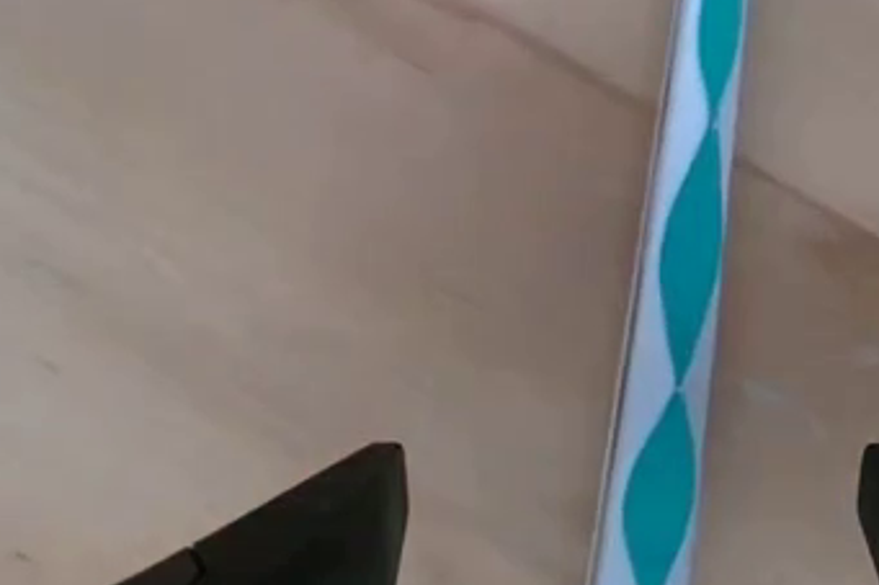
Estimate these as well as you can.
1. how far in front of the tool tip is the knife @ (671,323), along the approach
0.010 m.
